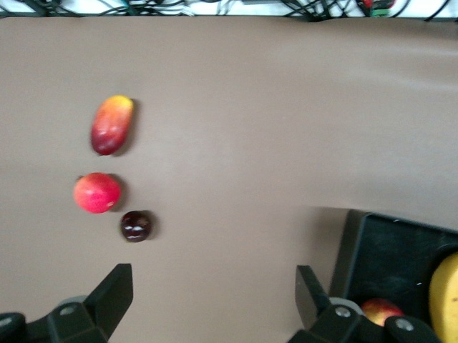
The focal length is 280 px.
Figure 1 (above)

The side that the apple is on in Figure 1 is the right.
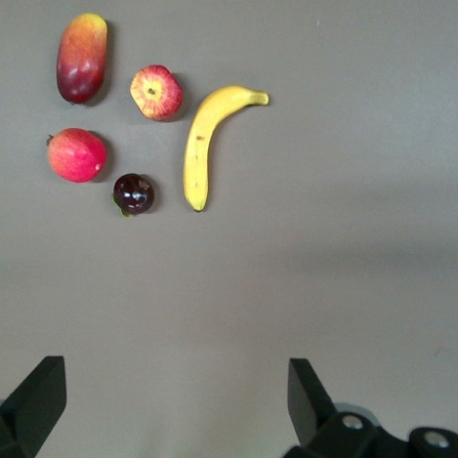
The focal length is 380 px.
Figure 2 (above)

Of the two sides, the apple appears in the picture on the left.
